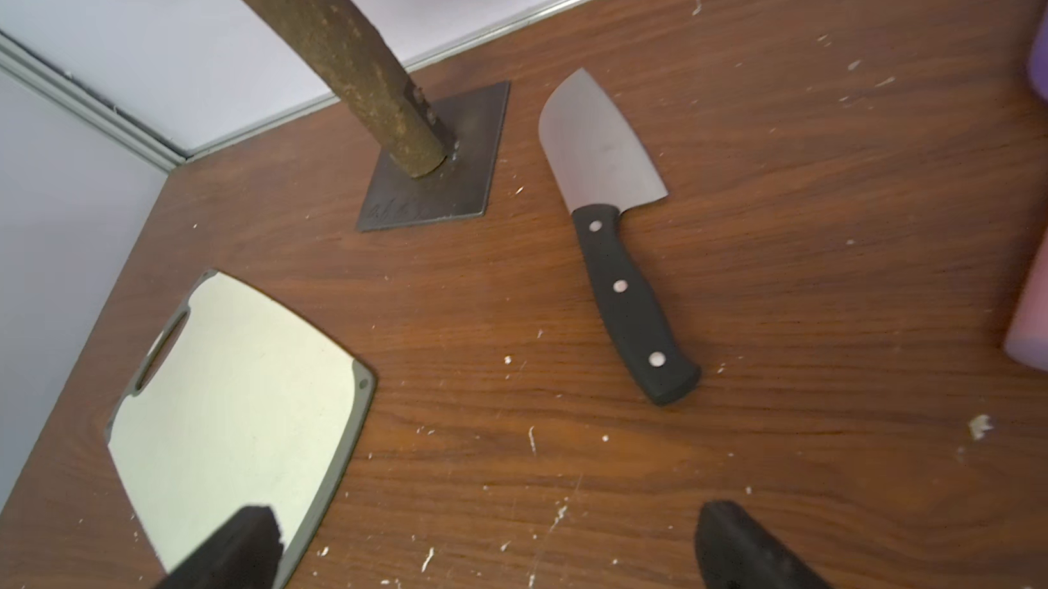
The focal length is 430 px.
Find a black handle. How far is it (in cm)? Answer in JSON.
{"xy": [662, 370], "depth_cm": 23.1}
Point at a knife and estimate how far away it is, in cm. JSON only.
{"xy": [598, 159], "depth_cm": 33.3}
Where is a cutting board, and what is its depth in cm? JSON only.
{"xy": [239, 425], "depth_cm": 39.2}
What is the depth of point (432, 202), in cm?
39.8
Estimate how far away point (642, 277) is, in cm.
26.6
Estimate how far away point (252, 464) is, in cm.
36.3
